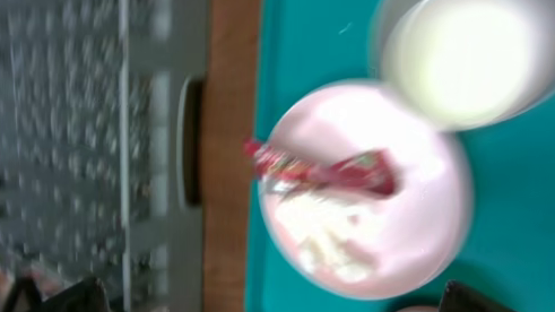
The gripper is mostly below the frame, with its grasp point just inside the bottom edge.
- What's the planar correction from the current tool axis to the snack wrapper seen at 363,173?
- 0.079 metres to the right, then 0.069 metres down.
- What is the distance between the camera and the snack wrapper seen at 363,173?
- 0.322 metres.
